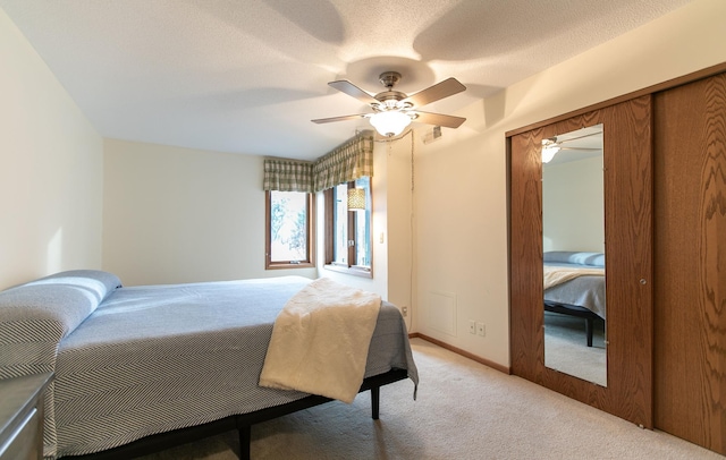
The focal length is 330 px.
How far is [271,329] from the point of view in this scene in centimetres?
158

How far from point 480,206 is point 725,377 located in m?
1.73

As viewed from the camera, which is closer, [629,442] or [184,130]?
[629,442]

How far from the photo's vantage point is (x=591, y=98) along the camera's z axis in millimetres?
2117

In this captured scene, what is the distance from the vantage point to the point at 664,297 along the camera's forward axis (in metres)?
1.83

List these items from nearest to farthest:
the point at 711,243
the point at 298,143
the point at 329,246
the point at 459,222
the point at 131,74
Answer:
the point at 711,243 < the point at 131,74 < the point at 459,222 < the point at 298,143 < the point at 329,246

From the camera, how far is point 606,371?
2053 millimetres

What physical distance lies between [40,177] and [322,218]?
121 inches

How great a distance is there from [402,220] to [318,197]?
182cm

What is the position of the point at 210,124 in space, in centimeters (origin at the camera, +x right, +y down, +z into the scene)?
(-155, -108, 331)

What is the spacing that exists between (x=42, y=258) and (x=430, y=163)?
10.7ft

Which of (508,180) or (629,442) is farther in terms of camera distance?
(508,180)

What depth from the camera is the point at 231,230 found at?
4469 mm

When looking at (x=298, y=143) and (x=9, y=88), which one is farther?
(x=298, y=143)

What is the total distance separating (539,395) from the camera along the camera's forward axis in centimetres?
225

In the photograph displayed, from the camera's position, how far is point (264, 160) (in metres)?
4.62

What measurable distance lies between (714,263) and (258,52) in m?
2.78

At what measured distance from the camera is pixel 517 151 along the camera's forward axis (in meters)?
2.57

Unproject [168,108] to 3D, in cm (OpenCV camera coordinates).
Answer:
(-174, -109, 291)

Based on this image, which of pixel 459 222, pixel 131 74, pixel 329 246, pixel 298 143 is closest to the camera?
pixel 131 74

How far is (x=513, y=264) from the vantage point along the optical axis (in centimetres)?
260

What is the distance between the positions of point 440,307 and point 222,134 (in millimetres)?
3013

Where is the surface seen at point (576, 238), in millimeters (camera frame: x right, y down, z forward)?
(1471, 59, 2236)
